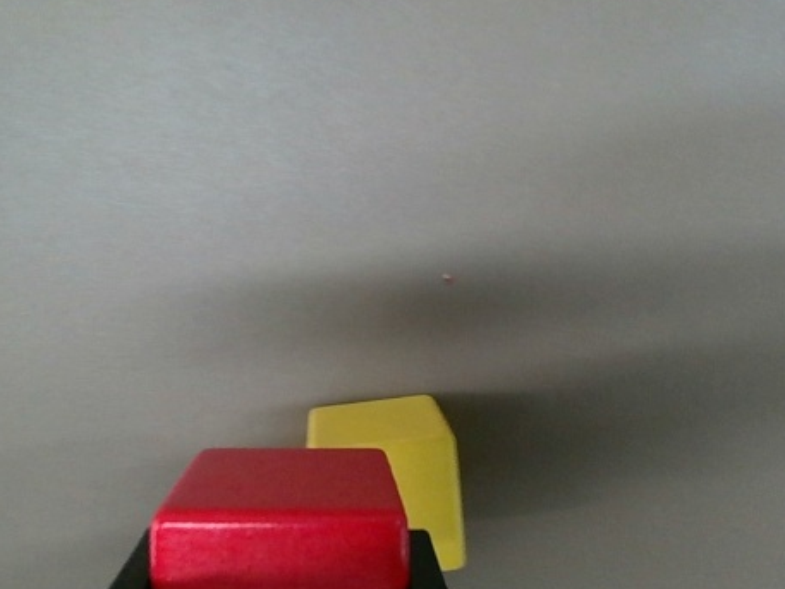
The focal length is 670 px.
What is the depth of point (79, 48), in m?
0.241
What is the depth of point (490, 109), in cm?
24.7
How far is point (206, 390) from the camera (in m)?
0.266
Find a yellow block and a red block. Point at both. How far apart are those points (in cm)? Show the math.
Yellow block: pixel (409, 428), depth: about 23.4 cm
Red block: pixel (279, 545), depth: about 12.6 cm
Offset across the image: about 3.8 cm
Depth offset = 23.4 - 12.6 = 10.8 cm
Total distance = sqrt(offset across the image^2 + depth offset^2) = sqrt(3.8^2 + 10.8^2) = 11.4 cm
